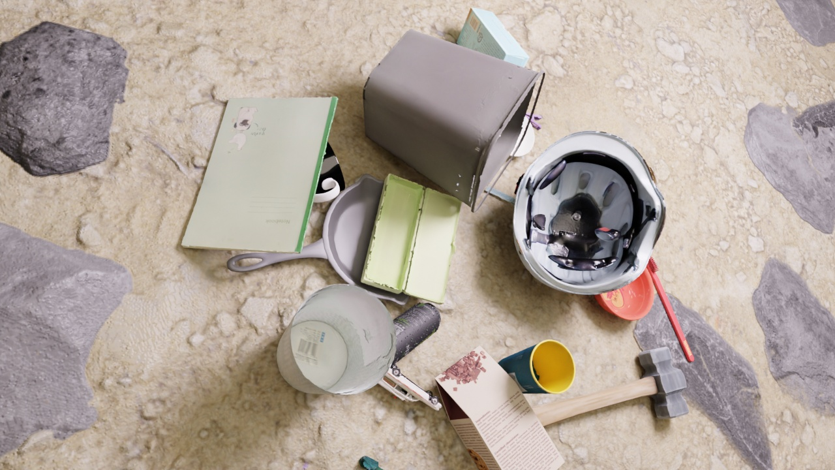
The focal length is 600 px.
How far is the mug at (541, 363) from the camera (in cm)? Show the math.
Edges: (498, 364), (574, 364)
Physical size ≈ 11.6 cm
Size in the image = 574 - 498 = 76 px
Depth = focal length × physical size / size in the image = 600 × 11.6 / 76 = 91.6 cm
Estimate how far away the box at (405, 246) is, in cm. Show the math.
Edges: (420, 185), (394, 293)
Physical size ≈ 17.4 cm
Size in the image = √((420 - 394)² + (293 - 185)²) = 111 px
Depth = focal length × physical size / size in the image = 600 × 17.4 / 111 = 94.1 cm
